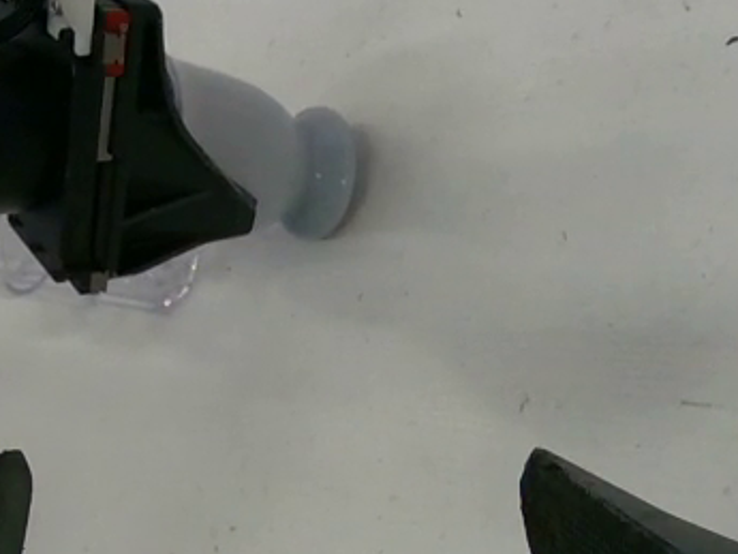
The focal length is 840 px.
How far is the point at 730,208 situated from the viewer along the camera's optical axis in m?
0.299

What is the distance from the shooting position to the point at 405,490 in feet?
1.148

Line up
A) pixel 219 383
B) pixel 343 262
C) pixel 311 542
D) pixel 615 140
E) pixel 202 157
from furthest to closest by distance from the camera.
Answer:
pixel 219 383 > pixel 343 262 > pixel 311 542 > pixel 615 140 > pixel 202 157

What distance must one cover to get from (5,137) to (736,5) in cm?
25.3

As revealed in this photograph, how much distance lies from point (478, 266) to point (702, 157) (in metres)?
0.093

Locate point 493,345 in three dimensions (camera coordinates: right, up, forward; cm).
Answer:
(4.9, -2.8, 34.3)

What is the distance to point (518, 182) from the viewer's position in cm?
35.6

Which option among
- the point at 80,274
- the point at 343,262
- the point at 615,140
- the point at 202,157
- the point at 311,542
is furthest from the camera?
the point at 343,262

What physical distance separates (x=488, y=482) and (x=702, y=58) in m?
0.172

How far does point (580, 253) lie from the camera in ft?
1.081

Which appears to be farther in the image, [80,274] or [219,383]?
[219,383]

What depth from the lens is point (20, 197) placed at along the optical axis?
26.6cm

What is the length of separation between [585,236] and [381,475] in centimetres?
12.9

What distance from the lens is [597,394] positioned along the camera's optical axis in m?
0.309

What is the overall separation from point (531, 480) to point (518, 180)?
226 mm

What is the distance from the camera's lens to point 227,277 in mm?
463

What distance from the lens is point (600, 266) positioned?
32.3 cm

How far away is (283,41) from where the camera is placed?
1.589 ft

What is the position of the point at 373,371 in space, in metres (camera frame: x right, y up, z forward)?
(0.001, -0.043, 0.379)

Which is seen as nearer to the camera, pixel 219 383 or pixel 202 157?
pixel 202 157

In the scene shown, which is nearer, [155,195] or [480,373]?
[155,195]

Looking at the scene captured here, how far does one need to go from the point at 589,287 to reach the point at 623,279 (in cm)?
1.3

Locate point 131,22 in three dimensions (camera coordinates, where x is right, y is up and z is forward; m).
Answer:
(-0.071, 0.076, 0.252)
